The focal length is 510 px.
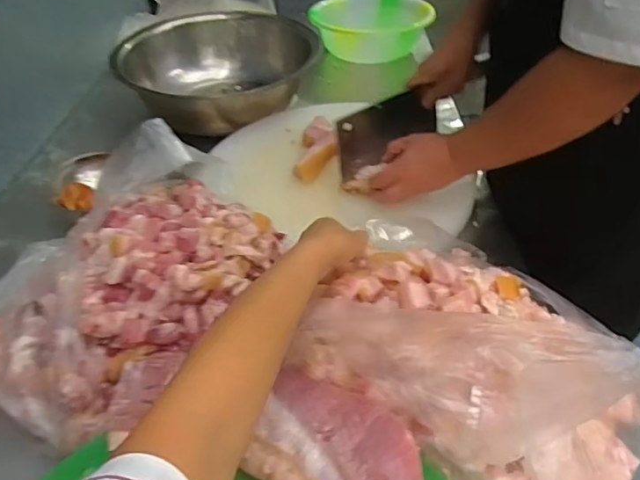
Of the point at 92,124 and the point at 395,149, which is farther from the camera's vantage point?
the point at 92,124

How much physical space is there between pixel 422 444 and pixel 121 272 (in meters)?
0.331

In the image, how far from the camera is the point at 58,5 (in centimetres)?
104.2

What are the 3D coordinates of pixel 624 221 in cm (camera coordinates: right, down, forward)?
(40.2, -2.4, 67.1)

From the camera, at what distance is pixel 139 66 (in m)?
1.006

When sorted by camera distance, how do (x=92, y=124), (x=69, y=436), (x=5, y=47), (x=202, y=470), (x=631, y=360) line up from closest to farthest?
(x=202, y=470) → (x=631, y=360) → (x=69, y=436) → (x=5, y=47) → (x=92, y=124)

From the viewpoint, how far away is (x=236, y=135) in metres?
0.907

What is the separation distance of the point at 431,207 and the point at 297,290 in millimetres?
425

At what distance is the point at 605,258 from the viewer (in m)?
0.698

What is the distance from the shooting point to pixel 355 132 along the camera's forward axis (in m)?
0.706

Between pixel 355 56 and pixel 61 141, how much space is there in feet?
2.139

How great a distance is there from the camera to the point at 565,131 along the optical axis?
54.4cm

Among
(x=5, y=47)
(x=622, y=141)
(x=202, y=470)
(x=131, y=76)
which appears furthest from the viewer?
(x=131, y=76)

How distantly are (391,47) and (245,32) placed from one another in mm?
328

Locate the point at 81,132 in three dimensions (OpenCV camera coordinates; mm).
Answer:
(-506, -228, 1079)

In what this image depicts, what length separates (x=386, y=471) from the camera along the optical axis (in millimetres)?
387

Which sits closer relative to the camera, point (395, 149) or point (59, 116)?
point (395, 149)

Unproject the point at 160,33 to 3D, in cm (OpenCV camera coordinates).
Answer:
(-34.0, -43.9, 108.4)

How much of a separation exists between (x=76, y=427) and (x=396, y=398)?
29.7 cm

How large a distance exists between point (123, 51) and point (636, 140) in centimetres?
87.4

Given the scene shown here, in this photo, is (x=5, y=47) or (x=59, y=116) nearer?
(x=5, y=47)

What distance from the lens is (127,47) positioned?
976 mm

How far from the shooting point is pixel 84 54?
3.665 feet
